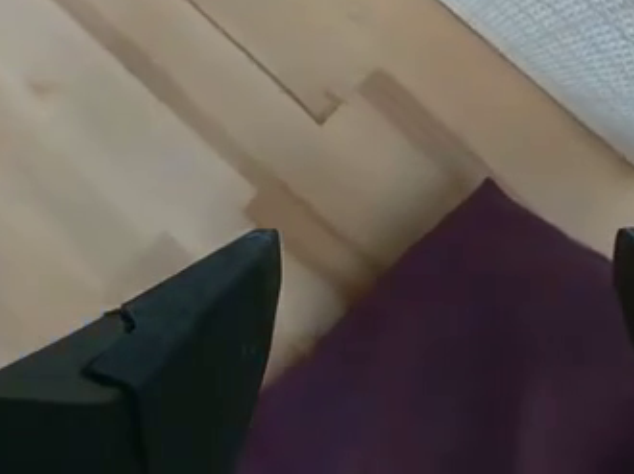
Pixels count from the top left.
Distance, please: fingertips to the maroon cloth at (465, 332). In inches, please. ~6.0 inches
